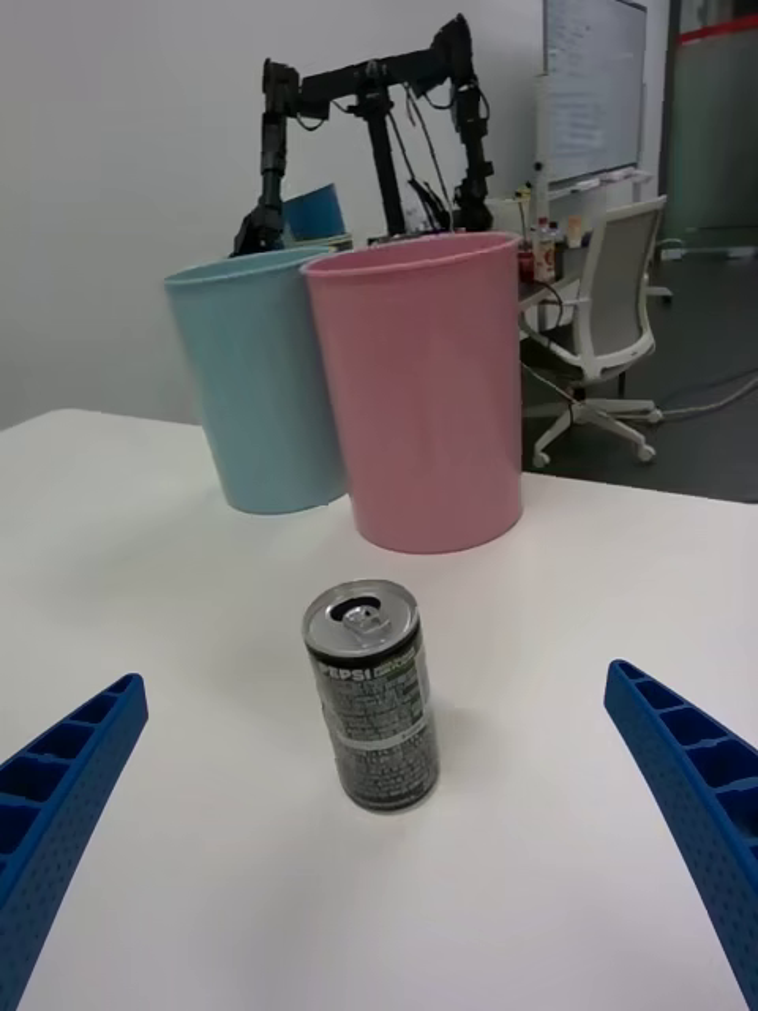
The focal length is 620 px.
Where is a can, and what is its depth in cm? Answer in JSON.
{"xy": [376, 697], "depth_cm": 26.3}
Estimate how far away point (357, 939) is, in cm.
25.0
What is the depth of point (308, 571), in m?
0.51
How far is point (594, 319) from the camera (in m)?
2.26
